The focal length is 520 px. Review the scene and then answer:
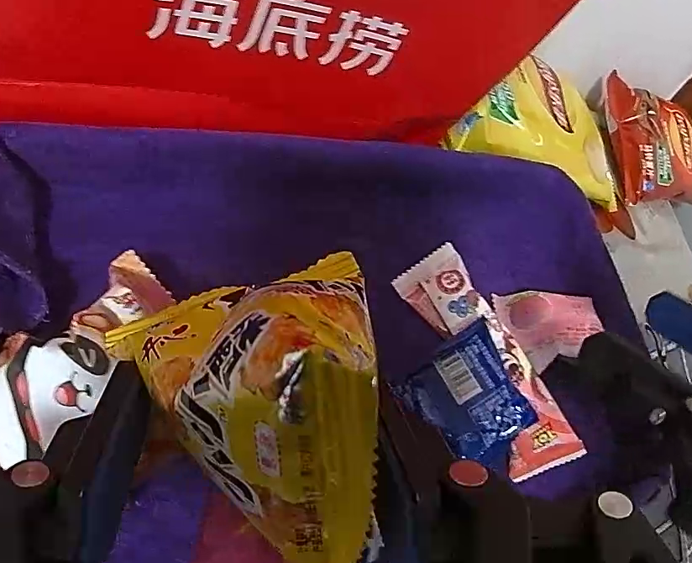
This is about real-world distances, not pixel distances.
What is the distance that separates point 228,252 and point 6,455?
0.127 m

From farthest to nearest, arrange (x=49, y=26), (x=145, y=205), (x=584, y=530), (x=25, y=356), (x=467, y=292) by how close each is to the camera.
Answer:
(x=467, y=292) → (x=145, y=205) → (x=49, y=26) → (x=25, y=356) → (x=584, y=530)

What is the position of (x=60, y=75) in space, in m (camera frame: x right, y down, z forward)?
(-0.102, -0.075, 0.157)

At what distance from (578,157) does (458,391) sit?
0.211 m

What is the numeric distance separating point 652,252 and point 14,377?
1.562 feet

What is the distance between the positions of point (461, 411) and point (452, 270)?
0.231 feet

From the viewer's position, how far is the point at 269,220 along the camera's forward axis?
230 mm

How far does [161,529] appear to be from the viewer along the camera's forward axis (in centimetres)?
15.7

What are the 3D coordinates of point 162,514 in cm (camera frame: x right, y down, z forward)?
(-6.0, 8.3, 15.9)

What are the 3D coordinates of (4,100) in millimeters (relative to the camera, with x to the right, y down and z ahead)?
(-127, -68, 156)

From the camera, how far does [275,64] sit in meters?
0.182

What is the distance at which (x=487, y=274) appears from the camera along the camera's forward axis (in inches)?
10.99

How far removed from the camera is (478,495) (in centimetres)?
7.6

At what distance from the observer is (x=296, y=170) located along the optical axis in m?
0.226

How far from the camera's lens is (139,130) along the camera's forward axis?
0.183 meters

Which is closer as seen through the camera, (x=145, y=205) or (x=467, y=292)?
(x=145, y=205)

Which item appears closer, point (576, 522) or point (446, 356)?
point (576, 522)

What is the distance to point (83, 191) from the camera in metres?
0.188

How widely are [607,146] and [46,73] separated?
487 mm

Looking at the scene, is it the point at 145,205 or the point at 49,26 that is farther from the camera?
the point at 145,205

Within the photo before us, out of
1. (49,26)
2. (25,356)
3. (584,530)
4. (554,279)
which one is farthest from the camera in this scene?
(554,279)

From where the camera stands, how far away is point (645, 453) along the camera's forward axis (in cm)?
25.1

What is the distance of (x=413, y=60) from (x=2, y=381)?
0.185m
